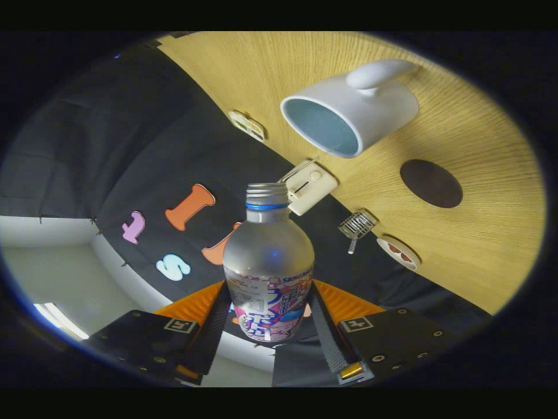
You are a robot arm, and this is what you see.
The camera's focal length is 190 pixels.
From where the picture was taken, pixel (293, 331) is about 12.9 cm away.
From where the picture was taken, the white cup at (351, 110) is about 8.2 cm away.
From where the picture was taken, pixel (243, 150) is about 78.2 cm away.
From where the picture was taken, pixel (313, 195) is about 51.1 cm away.
